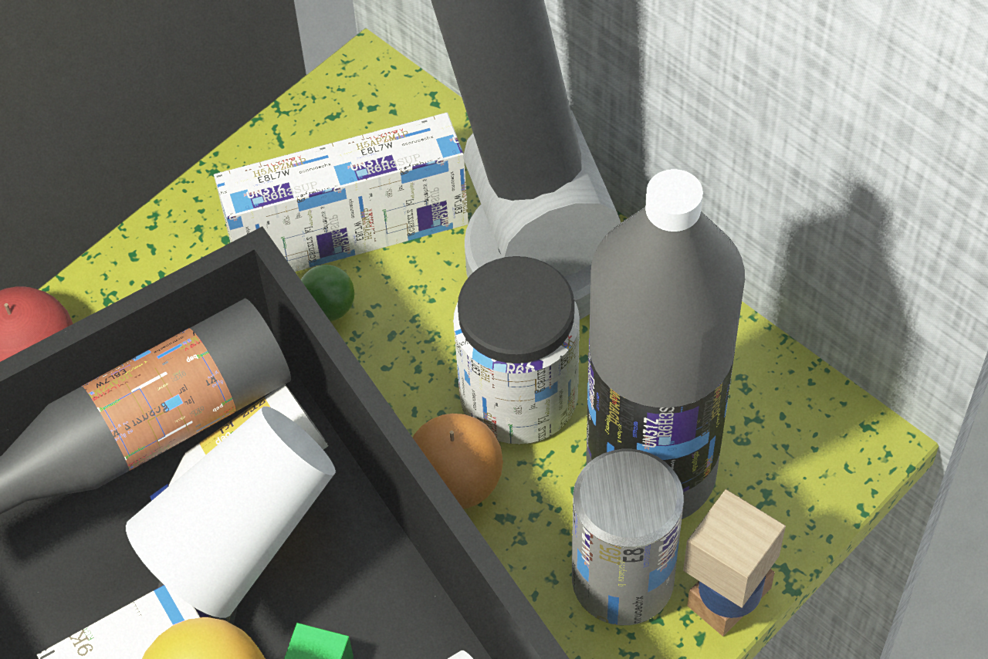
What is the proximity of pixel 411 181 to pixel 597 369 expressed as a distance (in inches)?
10.11

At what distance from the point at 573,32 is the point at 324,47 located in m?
1.21

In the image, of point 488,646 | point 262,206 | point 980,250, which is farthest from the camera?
point 262,206

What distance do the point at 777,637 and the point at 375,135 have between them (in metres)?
0.64

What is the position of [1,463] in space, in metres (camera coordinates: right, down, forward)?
(-0.298, 0.081, 1.198)

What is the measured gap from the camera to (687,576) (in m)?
1.28

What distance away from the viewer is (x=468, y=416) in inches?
51.05

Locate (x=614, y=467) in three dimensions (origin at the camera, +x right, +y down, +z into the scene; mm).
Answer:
(73, 83, 1190)

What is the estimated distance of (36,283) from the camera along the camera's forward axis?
1613mm

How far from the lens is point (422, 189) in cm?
138.5

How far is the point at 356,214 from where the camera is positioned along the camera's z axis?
138.5cm

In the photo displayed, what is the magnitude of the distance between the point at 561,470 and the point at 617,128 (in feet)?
0.78

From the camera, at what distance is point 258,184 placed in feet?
4.45

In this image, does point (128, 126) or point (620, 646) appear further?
point (128, 126)

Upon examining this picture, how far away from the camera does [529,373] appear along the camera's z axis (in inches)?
49.48

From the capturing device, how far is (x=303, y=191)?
1.35m

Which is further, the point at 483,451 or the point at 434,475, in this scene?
the point at 483,451
